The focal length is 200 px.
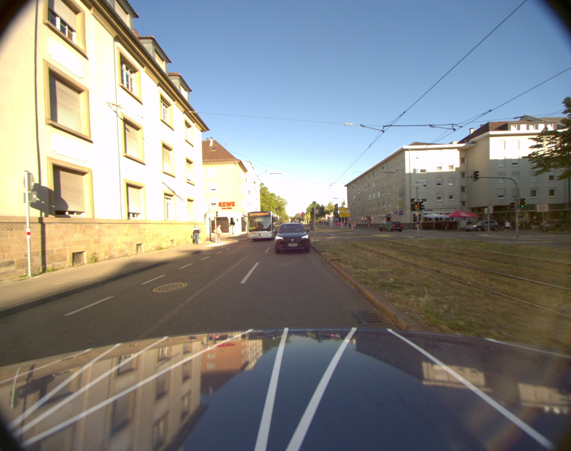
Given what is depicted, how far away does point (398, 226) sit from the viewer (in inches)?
1169

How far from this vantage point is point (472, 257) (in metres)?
7.94

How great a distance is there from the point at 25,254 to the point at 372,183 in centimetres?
5474

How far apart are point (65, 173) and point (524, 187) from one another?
179 ft

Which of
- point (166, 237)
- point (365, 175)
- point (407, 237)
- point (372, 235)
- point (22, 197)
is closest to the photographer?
point (22, 197)

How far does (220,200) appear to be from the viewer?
120 feet

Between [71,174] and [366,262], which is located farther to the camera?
[71,174]

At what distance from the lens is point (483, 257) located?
25.1 feet

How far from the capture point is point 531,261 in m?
6.76

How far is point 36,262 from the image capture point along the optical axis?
6.52 metres

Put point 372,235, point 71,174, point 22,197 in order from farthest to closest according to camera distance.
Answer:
point 372,235 → point 71,174 → point 22,197

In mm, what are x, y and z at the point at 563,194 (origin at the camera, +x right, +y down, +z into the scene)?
(45978, -5470, 33320)

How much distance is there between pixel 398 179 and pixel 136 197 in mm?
41876

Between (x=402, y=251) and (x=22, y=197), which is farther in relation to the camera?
(x=402, y=251)

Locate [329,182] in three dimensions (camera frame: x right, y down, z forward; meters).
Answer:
(4.71, -4.87, 21.83)

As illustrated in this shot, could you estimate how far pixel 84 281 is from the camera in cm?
627

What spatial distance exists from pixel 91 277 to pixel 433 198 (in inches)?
1773

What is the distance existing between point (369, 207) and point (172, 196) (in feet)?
161

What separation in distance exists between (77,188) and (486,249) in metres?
18.0

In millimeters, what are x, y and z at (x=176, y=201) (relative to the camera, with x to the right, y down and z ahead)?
(-8336, -2016, 15168)

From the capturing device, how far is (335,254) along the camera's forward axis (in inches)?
349

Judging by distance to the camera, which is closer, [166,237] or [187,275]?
[187,275]

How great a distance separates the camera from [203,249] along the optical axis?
14.5m
